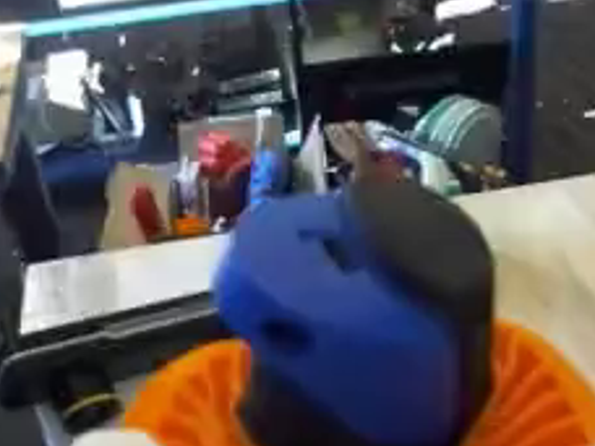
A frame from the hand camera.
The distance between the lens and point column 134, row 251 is 101.9 centimetres.
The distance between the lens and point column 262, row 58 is 304.0 centimetres.
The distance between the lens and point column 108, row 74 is 303.6 centimetres.
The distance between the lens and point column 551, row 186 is 108.8 centimetres.
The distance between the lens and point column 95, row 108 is 302.0 centimetres.
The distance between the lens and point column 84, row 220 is 285.2 centimetres.
